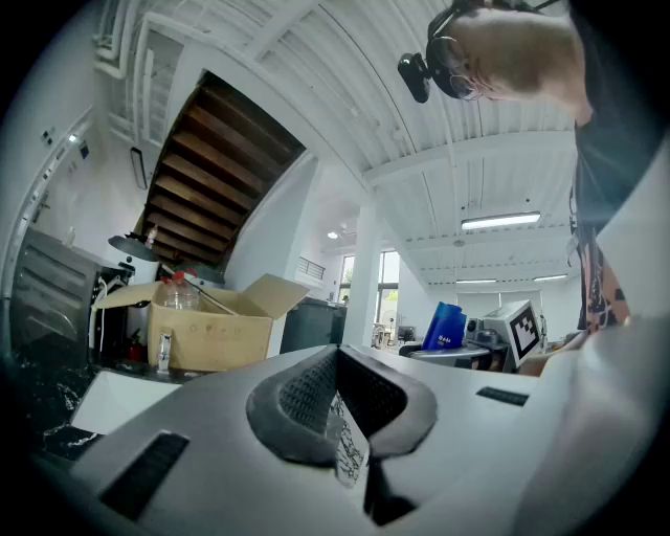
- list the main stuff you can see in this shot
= There's a gripper, an open cardboard box with a clear container in it, a blue object, a white block with a black and white pattern, a wooden staircase and a person wearing glasses.
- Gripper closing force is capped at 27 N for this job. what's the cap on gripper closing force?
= It's capped at 27 N.
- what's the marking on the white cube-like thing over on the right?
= It has a black and white blocky pattern, like a fiducial marker.
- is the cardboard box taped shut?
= No, its flaps are open.
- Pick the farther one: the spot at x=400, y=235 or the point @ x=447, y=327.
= spot at x=400, y=235
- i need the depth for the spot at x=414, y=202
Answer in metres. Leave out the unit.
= 2.15
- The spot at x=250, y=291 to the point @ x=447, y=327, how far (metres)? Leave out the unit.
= 1.18
